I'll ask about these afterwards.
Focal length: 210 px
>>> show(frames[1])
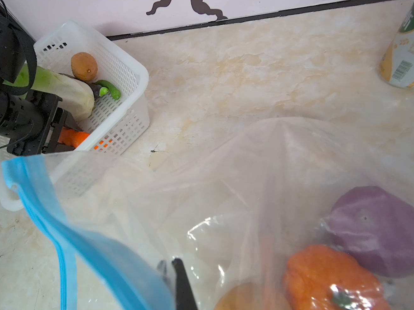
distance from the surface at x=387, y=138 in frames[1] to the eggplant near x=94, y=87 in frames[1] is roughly 48.1cm
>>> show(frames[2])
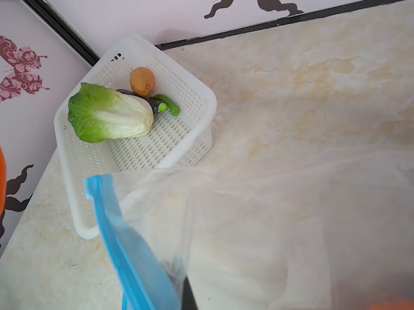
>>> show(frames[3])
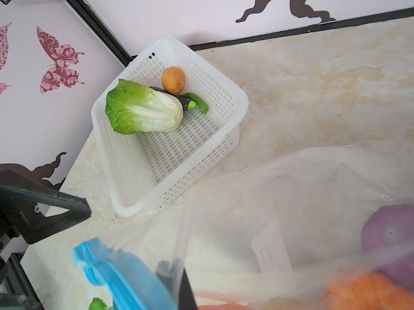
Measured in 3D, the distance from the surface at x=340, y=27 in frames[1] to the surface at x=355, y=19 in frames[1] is 2.5cm.
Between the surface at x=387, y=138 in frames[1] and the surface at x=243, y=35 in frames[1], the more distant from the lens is the surface at x=243, y=35 in frames[1].
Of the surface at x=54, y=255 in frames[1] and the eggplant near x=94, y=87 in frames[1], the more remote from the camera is the eggplant near x=94, y=87 in frames[1].
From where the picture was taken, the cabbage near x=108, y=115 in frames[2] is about 38.2cm away.
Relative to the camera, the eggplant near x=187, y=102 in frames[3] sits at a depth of 46.5cm.
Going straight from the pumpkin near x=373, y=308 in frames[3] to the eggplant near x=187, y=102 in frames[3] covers 39.1cm.
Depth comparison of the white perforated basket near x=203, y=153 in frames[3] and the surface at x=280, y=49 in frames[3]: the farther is the surface at x=280, y=49 in frames[3].
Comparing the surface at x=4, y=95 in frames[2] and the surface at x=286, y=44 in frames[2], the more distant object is the surface at x=4, y=95 in frames[2].
